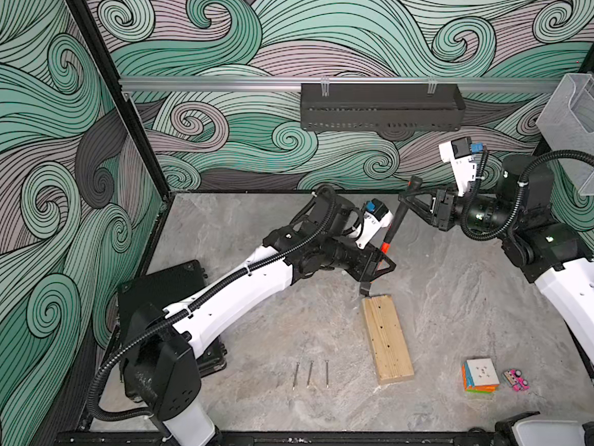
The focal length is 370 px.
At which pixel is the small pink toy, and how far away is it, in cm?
(514, 377), 82.9 cm
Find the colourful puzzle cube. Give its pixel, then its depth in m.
(479, 377), 0.801 m
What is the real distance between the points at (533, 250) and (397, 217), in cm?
24.0
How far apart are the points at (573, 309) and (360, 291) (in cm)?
38.2
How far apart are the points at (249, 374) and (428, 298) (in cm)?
48.6
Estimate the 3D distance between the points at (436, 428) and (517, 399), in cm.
19.9
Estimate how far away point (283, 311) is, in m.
0.96
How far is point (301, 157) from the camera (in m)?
1.18
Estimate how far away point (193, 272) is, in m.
0.97
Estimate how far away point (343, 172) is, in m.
1.22
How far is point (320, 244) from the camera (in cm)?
60.9
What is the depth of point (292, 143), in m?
1.14
